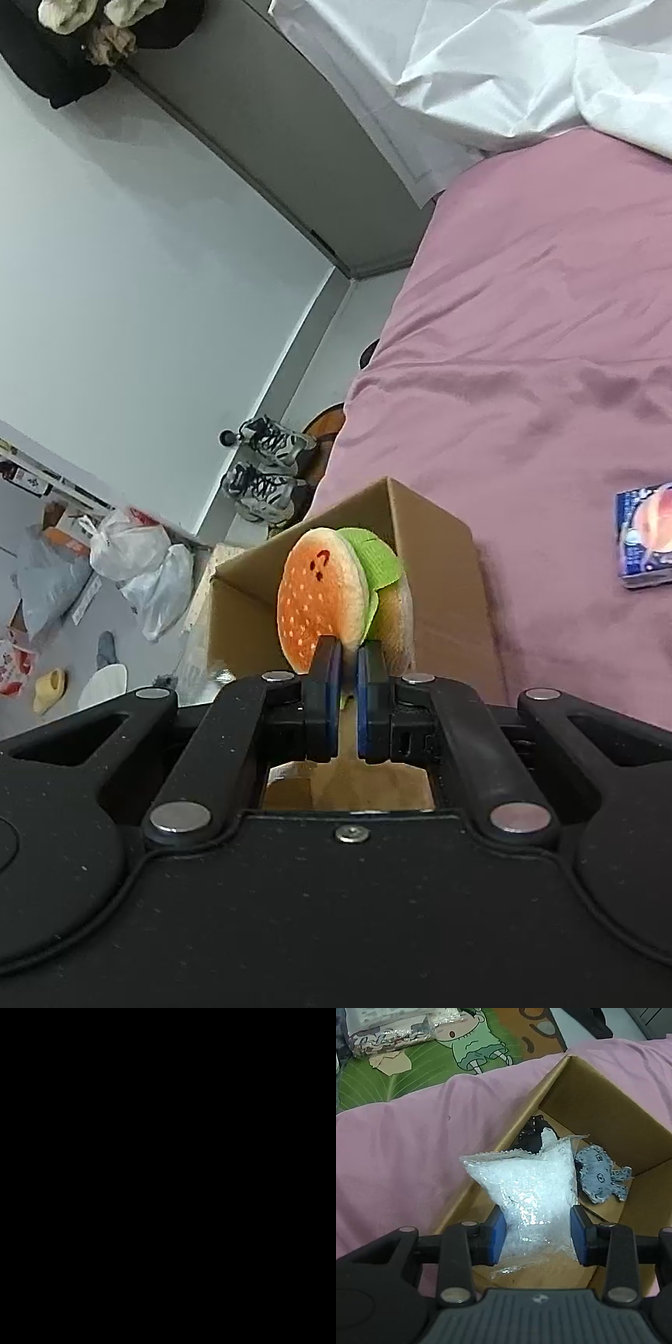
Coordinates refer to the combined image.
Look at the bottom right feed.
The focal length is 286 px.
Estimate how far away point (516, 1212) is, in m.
0.134
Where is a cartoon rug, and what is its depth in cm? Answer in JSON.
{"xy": [465, 1037], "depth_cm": 83.9}
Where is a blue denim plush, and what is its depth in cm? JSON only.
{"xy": [599, 1175], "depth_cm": 27.3}
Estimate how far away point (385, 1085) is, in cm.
68.0
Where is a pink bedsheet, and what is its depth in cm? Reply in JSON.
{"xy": [370, 1156], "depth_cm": 22.3}
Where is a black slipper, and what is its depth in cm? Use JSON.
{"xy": [584, 1013], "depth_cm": 103.7}
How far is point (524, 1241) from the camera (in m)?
0.133
